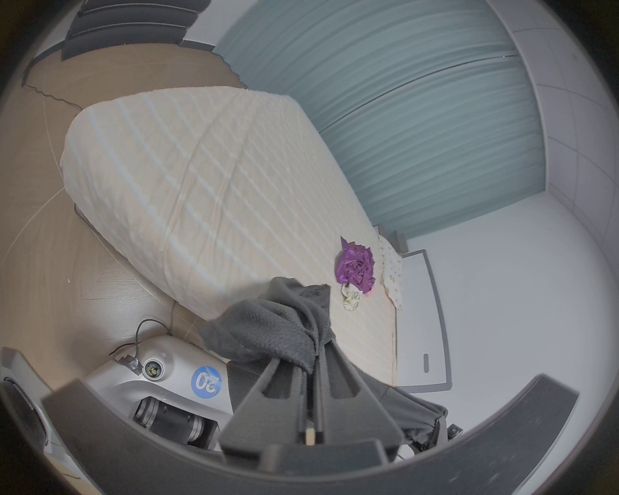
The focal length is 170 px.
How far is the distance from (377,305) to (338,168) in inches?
45.35

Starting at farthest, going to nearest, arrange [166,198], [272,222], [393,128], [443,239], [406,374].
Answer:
[443,239], [393,128], [406,374], [272,222], [166,198]

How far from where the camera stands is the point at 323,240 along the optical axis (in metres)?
0.75

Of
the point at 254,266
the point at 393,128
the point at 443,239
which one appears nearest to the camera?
the point at 254,266

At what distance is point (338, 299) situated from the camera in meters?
0.71

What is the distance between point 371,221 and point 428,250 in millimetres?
793

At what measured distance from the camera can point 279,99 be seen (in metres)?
0.87

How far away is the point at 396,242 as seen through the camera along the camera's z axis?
2.00 meters

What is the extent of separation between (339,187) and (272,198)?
2.612 feet

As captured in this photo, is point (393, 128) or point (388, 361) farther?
point (393, 128)

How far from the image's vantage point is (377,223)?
2072 millimetres

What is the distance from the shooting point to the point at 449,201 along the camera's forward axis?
5.123ft

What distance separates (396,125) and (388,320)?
1.79 metres

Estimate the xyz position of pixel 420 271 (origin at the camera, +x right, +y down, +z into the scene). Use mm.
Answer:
(1198, 266, 1579)

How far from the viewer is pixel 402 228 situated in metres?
2.03

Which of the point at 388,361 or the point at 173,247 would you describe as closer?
the point at 173,247

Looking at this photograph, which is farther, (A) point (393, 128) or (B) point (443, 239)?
(B) point (443, 239)

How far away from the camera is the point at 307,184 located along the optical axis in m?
0.78

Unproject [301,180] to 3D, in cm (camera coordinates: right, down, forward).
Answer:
(-3.4, -30.9, 74.3)

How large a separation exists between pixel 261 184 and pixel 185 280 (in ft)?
1.20

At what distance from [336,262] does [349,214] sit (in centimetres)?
52.7

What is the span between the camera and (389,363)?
1052 mm

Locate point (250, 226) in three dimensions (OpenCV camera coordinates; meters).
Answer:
(-0.156, -0.056, 0.438)
